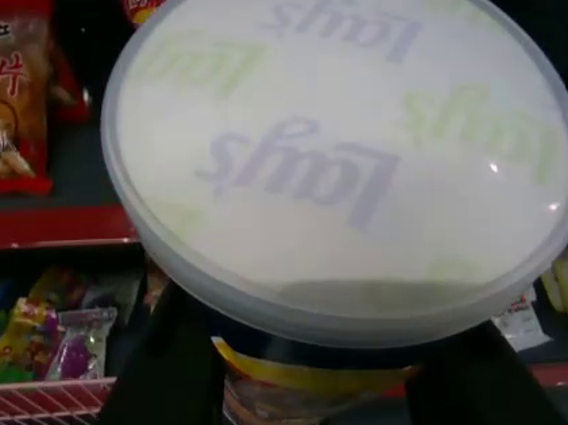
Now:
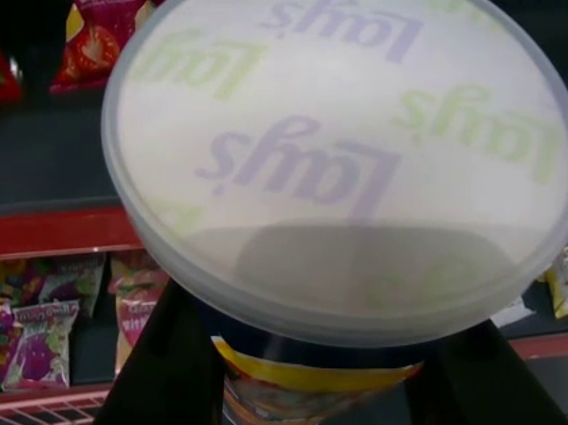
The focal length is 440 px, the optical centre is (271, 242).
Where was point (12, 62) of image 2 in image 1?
[85, 91]
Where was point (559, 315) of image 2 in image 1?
out of view
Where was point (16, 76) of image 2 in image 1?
[87, 102]
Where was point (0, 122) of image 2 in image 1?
[72, 135]
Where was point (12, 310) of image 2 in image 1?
[57, 315]
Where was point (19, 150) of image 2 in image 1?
[87, 157]
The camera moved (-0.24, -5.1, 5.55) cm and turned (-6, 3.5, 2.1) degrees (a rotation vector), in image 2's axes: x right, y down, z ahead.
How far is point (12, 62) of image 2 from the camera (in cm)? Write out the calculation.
In image 1: (85, 91)
Lens distortion: small
Corrected for the turn = (85, 91) rotated by (6, -3.5, -2.1) degrees = (37, 40)
Disparity in x = 37 − 12 = 25 px
Pixels from centre = 37 − 271 = -234 px
Depth = (focal length × move right − pixels from centre × move ahead) / disparity = (440 × (-0.24) − (-234) × 5.55) / 25 = (-105.6 − (-1298.7)) / 25 = 1193.1 / 25 = 47.7 cm
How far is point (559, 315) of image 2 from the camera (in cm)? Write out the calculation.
In image 1: out of view, so can't triangulate
Estimated depth ≈ 76.4 cm
